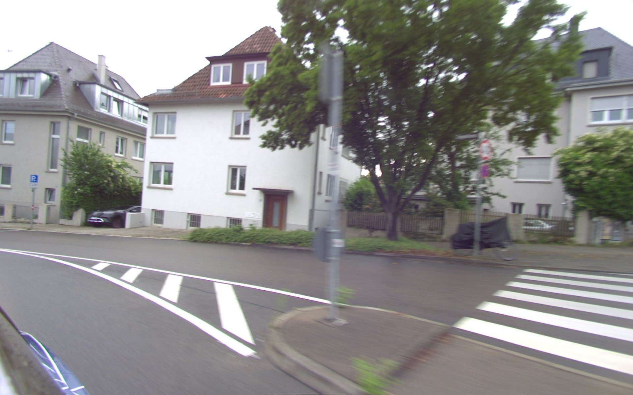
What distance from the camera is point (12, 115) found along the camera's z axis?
22492mm

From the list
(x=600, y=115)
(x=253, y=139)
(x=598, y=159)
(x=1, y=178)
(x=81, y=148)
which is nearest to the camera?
(x=598, y=159)

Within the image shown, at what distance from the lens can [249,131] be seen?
17.9 meters

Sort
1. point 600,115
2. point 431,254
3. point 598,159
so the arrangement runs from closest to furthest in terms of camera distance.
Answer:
1. point 431,254
2. point 598,159
3. point 600,115

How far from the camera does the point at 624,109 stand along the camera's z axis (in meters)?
17.3

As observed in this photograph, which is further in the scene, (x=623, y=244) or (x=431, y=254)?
(x=623, y=244)

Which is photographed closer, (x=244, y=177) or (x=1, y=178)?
(x=244, y=177)

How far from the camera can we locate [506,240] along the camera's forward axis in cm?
901

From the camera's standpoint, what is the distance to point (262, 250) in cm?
1275

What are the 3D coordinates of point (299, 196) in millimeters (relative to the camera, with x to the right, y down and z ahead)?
(-618, 16, 16747)

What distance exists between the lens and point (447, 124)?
10.9m

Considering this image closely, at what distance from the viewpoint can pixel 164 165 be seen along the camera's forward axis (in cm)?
1997

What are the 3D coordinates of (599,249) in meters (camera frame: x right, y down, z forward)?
(10.93, 1.94, 12.48)

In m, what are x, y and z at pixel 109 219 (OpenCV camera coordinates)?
(-11.95, 1.34, 19.44)

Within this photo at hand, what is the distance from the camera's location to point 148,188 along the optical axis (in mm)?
20061

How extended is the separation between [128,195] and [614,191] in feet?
88.4

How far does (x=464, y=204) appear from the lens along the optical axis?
16626 millimetres

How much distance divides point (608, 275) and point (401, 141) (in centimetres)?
598

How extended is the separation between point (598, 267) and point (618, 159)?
8.57 metres

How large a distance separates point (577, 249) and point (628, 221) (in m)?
3.78

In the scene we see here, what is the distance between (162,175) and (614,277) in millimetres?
20458

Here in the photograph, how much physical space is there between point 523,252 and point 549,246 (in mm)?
3607

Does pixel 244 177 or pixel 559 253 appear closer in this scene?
pixel 559 253
